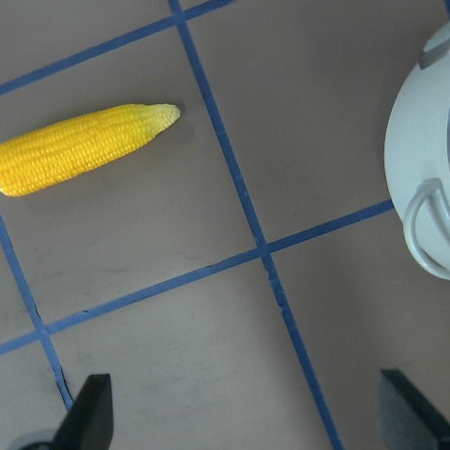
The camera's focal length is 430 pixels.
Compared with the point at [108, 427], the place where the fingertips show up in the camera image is higher.
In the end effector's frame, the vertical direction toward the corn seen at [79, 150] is up.
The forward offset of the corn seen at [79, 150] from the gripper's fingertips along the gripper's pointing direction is 24 centimetres.
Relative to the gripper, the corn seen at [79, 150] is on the left.
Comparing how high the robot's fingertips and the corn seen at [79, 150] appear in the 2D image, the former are lower.
